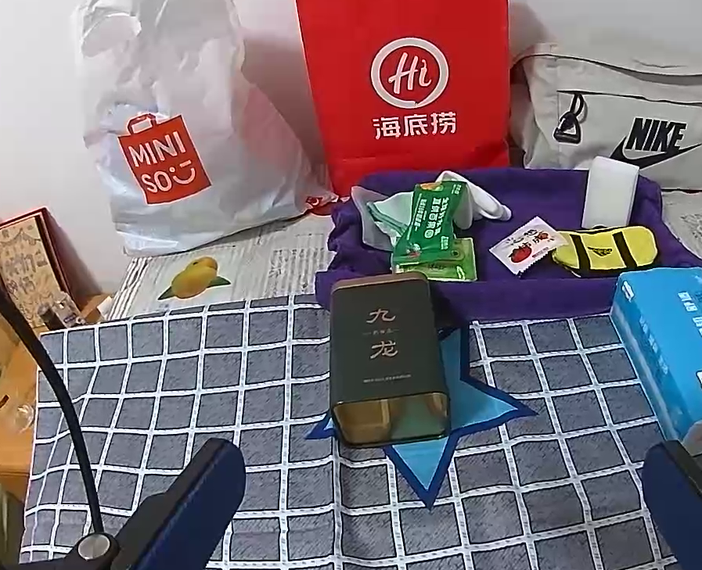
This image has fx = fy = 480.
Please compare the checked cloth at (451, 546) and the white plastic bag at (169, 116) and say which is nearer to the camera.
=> checked cloth
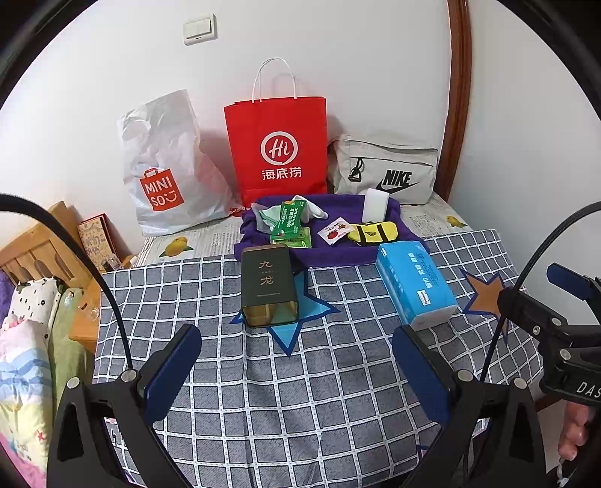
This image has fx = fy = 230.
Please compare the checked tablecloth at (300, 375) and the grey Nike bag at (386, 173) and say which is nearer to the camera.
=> checked tablecloth
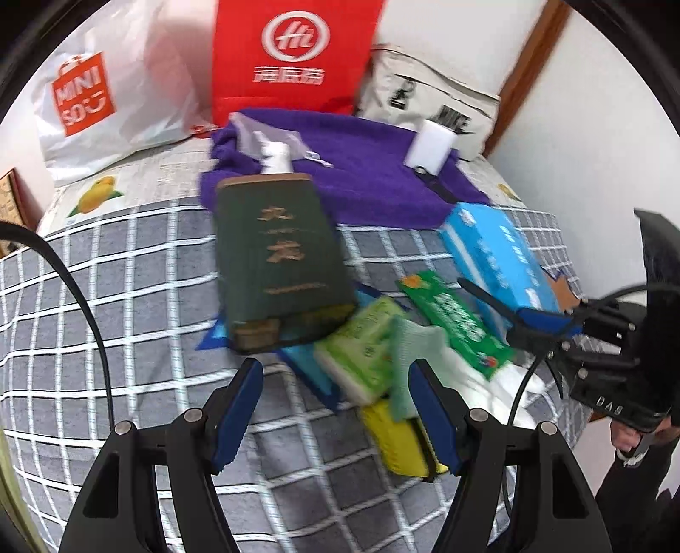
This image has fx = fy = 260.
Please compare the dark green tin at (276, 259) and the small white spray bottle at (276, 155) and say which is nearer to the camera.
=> dark green tin
